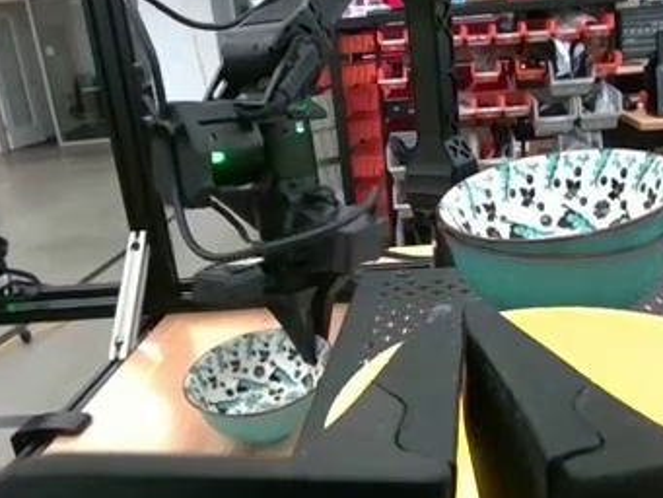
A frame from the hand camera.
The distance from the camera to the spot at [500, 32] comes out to 2123 millimeters.
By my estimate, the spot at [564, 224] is 326 millimeters from the camera.
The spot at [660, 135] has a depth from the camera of 2237 millimeters.
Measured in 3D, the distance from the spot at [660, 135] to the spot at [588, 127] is 392 millimeters.
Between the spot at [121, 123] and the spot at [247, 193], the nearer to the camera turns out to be the spot at [247, 193].
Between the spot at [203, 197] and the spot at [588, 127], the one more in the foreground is the spot at [203, 197].
